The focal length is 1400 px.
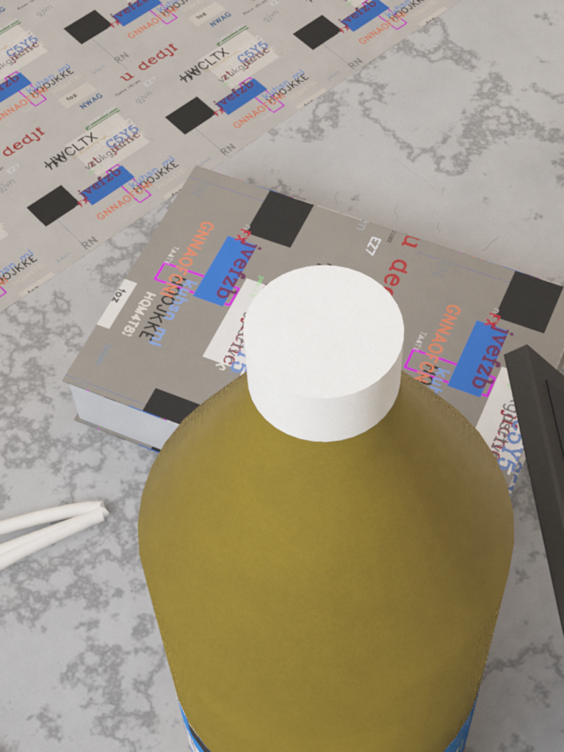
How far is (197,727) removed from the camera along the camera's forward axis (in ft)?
1.22

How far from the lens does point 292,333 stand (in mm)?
262

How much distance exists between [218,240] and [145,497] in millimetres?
309

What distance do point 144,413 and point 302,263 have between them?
0.10 metres

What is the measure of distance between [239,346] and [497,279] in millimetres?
116

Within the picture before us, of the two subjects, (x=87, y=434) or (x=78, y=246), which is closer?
(x=87, y=434)

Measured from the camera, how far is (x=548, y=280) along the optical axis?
0.65 m

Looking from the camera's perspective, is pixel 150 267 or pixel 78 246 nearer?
pixel 150 267

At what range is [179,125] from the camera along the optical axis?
5.747 ft

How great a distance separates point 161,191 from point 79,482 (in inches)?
44.51

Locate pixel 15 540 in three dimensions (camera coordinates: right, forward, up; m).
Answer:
(-0.110, 0.579, -0.068)

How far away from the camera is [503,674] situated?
54.8 cm

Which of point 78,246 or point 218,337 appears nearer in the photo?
point 218,337

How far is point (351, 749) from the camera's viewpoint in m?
0.33

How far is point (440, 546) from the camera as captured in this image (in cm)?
29.6

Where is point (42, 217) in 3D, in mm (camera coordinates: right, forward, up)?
(-287, 1679, 190)

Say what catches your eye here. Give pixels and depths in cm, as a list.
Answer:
- bottle (326, 538): 28.3 cm

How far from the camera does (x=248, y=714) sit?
32.5 centimetres
